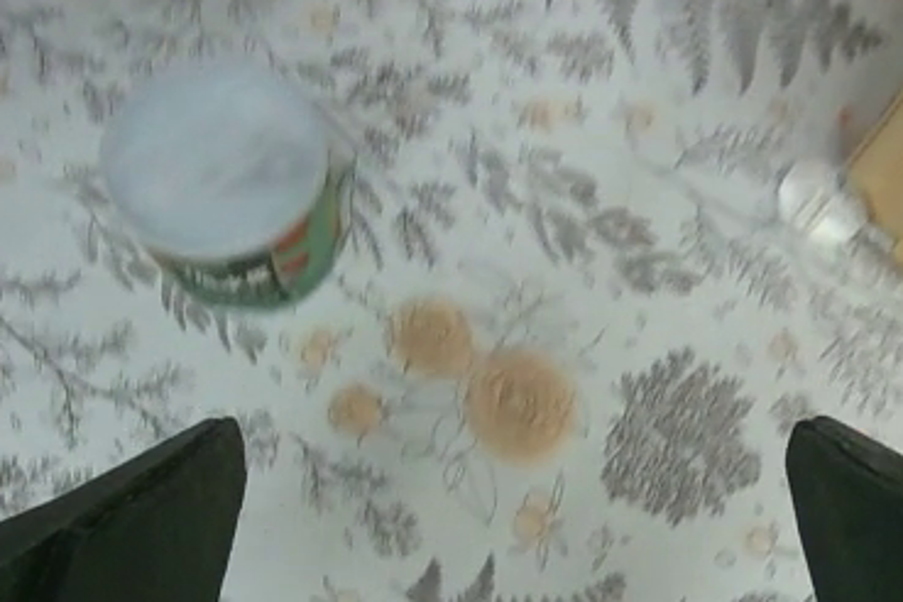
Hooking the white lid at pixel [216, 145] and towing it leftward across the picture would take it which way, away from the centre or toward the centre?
Away from the centre.

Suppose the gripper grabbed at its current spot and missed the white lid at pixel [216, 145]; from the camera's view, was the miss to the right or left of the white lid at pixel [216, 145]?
Right.

